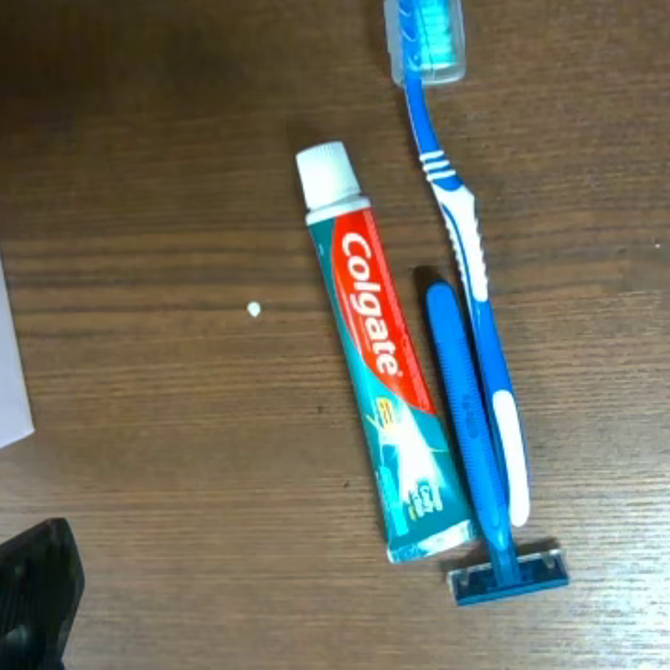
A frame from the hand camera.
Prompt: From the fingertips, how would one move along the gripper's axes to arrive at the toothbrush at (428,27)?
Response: 0.017 m to the right / 0.078 m up / 0.140 m forward

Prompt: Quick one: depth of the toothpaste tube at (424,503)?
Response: 0.209 m

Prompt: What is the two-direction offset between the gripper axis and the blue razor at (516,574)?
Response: 0.051 m to the right / 0.097 m down

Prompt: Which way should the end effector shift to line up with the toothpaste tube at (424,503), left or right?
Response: right

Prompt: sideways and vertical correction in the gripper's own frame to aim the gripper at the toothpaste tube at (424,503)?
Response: 0.018 m to the right / 0.070 m down

